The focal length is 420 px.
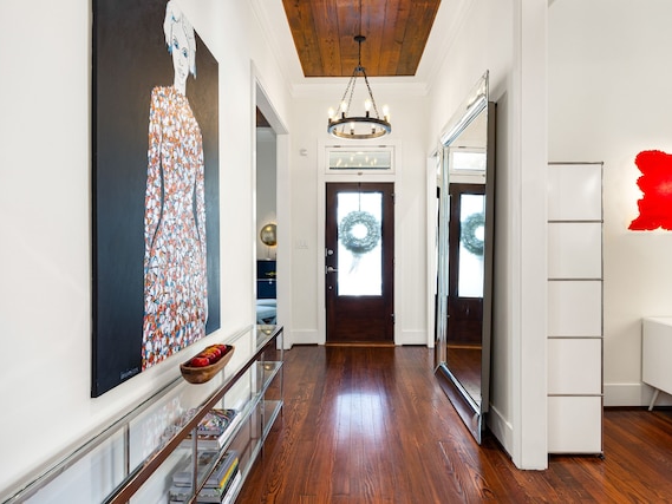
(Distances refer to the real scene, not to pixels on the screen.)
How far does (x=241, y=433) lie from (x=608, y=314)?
276 centimetres

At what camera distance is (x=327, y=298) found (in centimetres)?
534

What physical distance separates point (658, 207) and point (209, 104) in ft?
10.7

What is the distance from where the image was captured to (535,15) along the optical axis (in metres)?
2.28

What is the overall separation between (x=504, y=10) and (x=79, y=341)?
9.18 ft

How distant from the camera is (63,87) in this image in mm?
1143

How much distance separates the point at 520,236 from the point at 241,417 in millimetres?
1751

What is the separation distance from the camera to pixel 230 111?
2690 mm

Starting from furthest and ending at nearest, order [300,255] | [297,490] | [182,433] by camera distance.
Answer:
[300,255], [297,490], [182,433]

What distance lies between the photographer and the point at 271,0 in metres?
3.35

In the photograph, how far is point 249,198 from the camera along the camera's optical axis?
3.14m

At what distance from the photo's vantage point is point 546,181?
7.61 feet

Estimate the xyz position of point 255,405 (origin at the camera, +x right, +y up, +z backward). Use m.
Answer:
(-0.44, -0.84, -2.34)

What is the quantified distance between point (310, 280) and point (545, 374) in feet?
11.1

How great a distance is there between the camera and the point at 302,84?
5.20 metres

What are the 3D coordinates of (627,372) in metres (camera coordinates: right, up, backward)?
(2.21, -0.91, -3.17)

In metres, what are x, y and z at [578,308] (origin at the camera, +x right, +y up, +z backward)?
(1.41, -0.33, -2.44)

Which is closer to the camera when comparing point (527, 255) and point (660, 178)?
point (527, 255)

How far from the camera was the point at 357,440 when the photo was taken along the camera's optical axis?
8.68 feet

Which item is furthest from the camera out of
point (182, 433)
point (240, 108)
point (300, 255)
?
point (300, 255)

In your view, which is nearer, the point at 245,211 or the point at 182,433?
the point at 182,433

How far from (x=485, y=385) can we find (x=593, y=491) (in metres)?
0.75

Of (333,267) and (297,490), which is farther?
(333,267)
